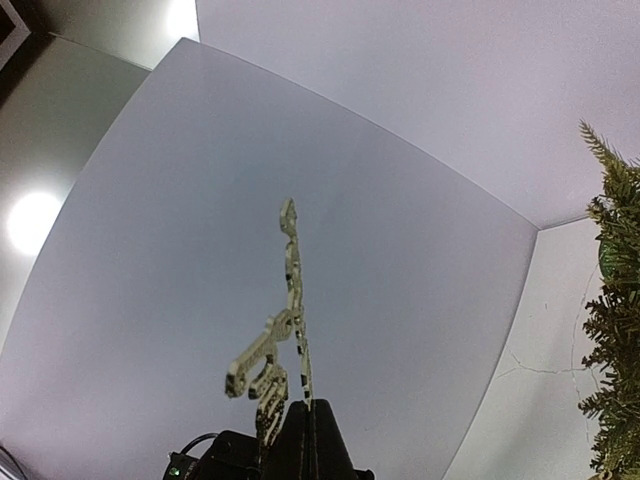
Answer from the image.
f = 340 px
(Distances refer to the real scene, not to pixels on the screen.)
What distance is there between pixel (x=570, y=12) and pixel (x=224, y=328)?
about 70.4 cm
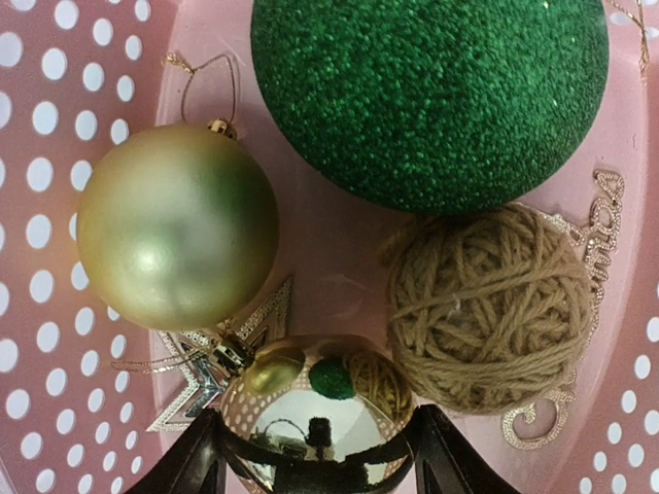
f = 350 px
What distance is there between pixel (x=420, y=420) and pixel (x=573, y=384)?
about 8.5 cm
